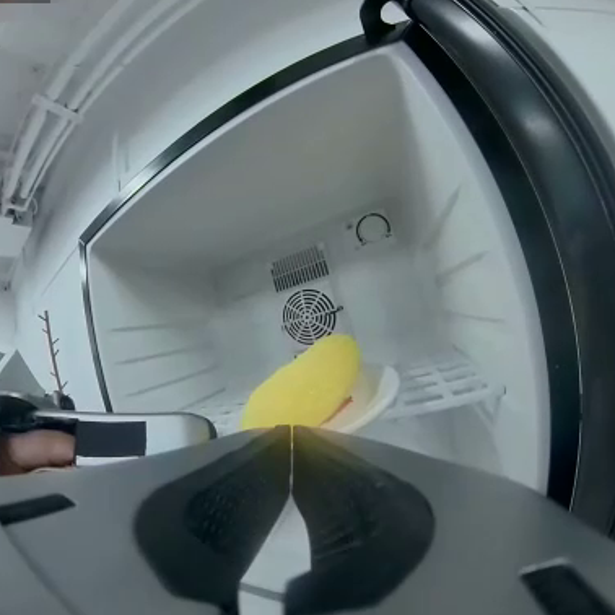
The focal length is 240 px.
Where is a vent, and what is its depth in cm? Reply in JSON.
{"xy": [306, 266], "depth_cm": 35.8}
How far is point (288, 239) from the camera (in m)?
0.37
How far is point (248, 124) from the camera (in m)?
0.16
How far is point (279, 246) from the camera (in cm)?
37.3
